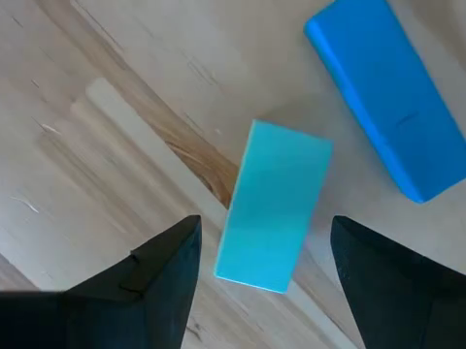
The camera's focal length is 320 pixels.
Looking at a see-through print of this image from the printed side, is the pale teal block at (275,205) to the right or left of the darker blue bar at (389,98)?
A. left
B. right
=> A
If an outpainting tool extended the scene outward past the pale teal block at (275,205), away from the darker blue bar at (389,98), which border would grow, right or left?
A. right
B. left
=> B
